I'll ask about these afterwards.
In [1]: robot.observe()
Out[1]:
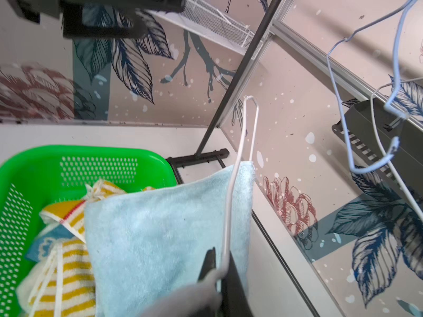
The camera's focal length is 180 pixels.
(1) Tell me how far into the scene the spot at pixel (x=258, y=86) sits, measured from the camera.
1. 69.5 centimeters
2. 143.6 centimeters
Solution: 1.
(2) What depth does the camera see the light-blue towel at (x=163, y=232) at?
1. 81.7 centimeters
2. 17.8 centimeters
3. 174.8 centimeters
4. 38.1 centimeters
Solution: 2.
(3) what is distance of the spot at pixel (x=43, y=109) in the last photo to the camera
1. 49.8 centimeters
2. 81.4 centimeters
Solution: 1.
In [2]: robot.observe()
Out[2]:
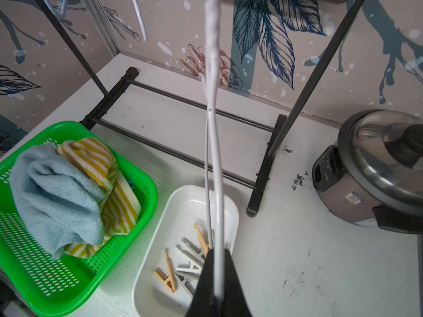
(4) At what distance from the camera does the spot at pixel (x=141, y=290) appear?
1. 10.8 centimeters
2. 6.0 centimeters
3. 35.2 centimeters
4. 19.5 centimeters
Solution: 3.
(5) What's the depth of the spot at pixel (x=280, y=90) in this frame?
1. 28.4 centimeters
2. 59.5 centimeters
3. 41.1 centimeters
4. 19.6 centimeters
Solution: 2.
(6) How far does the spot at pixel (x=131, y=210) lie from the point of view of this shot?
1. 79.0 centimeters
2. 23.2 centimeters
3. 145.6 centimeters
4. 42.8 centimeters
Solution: 4.
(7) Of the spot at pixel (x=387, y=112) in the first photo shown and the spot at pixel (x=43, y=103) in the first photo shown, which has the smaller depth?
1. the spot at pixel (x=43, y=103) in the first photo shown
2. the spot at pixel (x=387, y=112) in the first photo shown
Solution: 2.
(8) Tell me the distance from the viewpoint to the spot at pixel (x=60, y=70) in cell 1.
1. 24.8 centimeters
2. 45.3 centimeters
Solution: 2.
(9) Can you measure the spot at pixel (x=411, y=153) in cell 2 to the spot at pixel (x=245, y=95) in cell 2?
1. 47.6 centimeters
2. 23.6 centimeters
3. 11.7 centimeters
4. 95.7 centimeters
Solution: 1.
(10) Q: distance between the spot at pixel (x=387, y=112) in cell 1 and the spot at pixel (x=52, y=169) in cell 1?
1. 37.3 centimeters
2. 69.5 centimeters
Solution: 2.
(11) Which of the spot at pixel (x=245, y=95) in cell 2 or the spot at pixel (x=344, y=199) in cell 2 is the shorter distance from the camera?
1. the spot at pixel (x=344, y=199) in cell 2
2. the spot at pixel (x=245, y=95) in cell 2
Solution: 1.
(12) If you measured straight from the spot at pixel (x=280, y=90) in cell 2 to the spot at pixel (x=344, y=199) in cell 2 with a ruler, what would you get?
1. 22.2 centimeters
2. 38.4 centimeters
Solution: 2.
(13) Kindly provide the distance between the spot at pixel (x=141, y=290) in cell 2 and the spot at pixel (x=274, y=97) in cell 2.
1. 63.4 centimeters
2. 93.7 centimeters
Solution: 1.
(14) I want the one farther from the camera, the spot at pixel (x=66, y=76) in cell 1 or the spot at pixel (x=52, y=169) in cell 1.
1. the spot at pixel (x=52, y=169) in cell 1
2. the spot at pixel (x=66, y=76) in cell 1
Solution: 2.
